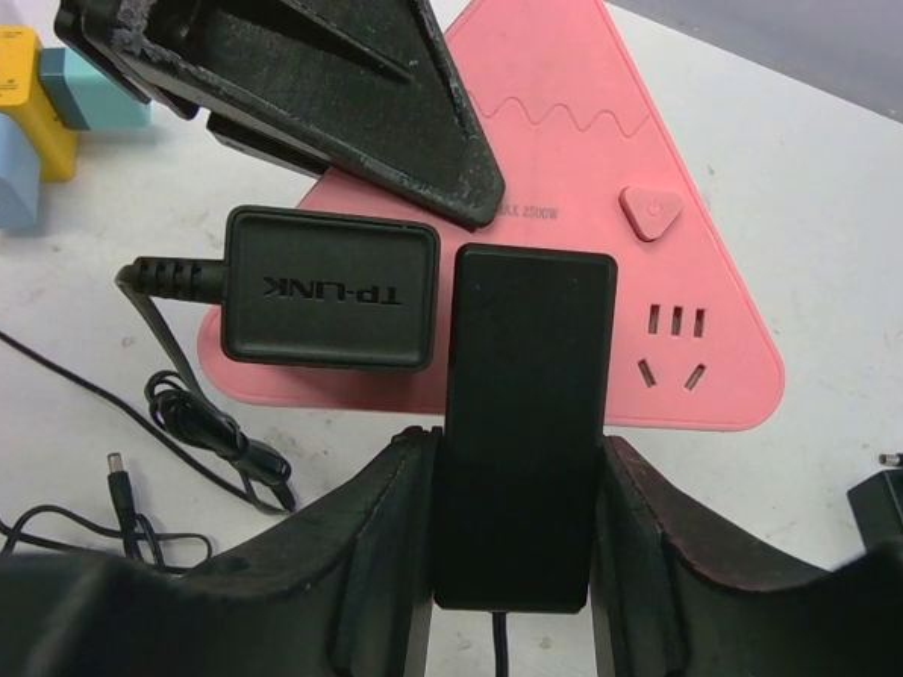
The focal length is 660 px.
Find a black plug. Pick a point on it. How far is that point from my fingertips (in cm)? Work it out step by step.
Where the fingertips would meet: pixel (512, 443), depth ≈ 14.9 cm
Black plug: pixel (524, 350), depth ≈ 12.1 cm
Ahead = object depth − fingertip depth = 12.1 − 14.9 = -2.8 cm
Right of the fingertips ≈ 0.3 cm
Down from the fingertips ≈ -2.0 cm
Distance = √(ahead² + right² + down²) = √((-2.8)² + 0.3² + (-2.0)²) = 3.5 cm
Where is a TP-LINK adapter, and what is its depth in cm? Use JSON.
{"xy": [329, 288], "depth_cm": 11.1}
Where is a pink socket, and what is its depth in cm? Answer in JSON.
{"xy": [568, 212], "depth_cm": 16.5}
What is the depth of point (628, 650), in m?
0.088
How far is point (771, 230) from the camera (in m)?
0.461
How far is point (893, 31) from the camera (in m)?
0.545
